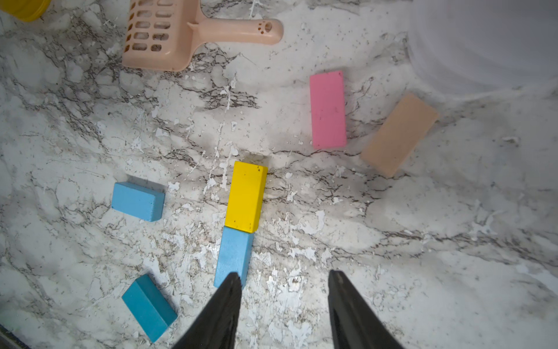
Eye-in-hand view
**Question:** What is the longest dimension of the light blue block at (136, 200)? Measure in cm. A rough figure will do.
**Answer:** That's around 6 centimetres.

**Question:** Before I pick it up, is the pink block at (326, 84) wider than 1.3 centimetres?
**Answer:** Yes

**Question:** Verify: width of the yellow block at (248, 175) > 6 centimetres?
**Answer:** No

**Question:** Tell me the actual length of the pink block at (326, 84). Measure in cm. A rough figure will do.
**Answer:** close to 6 centimetres

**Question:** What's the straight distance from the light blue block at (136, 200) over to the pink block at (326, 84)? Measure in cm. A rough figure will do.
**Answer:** About 23 centimetres apart.

